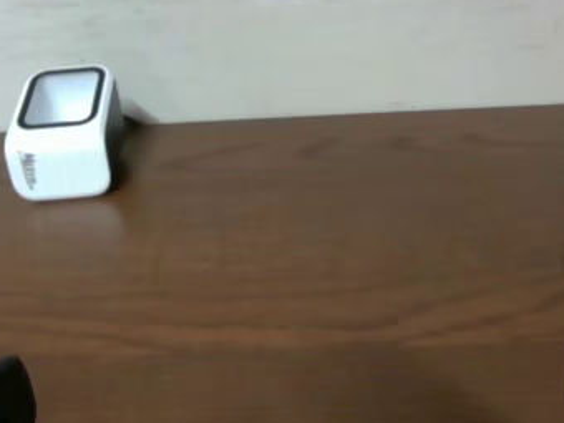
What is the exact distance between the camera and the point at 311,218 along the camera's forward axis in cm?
43.9

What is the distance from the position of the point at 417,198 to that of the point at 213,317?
20.7 cm

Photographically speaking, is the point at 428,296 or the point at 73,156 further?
the point at 73,156

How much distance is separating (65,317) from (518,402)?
0.280 meters

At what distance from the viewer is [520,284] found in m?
0.356

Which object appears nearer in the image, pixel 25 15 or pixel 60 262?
pixel 60 262

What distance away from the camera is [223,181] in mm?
501

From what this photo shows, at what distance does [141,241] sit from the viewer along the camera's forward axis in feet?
1.402

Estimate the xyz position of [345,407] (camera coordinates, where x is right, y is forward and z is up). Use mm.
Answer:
(34, 285, -103)

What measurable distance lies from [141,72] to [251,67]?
12.3 centimetres

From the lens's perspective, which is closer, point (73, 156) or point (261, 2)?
point (73, 156)

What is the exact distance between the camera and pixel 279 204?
0.460 m

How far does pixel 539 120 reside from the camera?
0.569 metres

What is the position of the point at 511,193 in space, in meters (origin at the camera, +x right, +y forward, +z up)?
(0.194, 0.451, 0.015)

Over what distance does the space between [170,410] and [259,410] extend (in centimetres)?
4.8

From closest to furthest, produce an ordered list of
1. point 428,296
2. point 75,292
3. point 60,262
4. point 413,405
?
point 413,405
point 428,296
point 75,292
point 60,262

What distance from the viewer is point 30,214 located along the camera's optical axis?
474mm

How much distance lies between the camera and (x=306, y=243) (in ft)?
1.354

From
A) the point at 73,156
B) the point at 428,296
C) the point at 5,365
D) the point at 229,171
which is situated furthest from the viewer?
the point at 229,171

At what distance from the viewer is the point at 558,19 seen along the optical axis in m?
0.554

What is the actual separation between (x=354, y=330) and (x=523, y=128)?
1.131 ft

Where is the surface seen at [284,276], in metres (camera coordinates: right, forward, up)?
(0.002, 0.379, -0.045)

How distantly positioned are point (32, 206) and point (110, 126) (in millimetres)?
100
